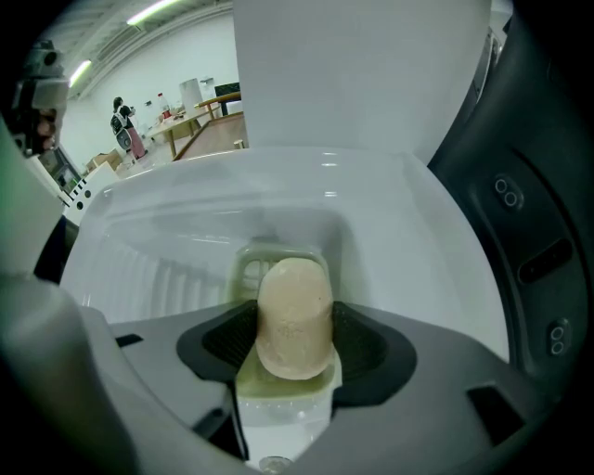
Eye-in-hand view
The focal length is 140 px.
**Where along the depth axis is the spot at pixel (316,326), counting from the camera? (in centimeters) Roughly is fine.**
~8 centimeters.

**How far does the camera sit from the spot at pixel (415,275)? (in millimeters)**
~76 millimeters.

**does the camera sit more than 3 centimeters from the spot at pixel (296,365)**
Yes.

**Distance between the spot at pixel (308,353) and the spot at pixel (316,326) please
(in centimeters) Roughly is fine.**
~2 centimeters.

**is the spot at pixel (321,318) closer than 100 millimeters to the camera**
Yes.

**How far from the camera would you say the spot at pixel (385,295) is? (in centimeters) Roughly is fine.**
~8 centimeters.

